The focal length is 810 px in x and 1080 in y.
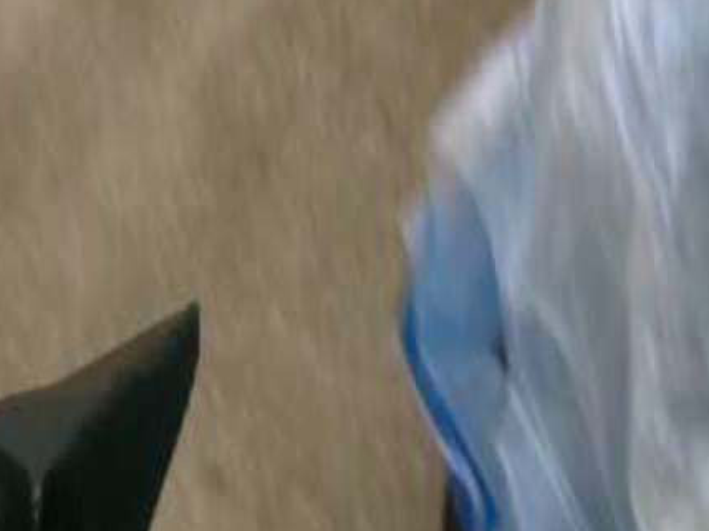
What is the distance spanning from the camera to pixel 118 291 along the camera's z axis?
35.7cm

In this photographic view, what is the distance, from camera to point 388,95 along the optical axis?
39.0 cm

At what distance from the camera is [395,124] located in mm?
389

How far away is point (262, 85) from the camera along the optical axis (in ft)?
1.256

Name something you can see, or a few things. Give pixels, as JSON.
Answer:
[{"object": "crinkled bag liner", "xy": [673, 450]}]

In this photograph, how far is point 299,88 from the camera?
1.262ft

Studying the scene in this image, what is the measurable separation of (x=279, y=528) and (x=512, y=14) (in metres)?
0.219

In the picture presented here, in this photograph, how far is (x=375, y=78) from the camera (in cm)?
39.0

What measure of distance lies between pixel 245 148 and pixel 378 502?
0.133 metres

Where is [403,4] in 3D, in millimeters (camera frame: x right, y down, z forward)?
(25, -94, 399)

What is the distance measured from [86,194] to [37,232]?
0.075 feet

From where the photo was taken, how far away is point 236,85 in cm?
38.1

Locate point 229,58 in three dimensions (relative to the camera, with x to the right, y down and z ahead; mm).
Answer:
(-55, -70, 383)

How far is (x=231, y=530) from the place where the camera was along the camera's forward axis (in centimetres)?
34.0

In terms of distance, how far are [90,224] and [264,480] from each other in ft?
0.359
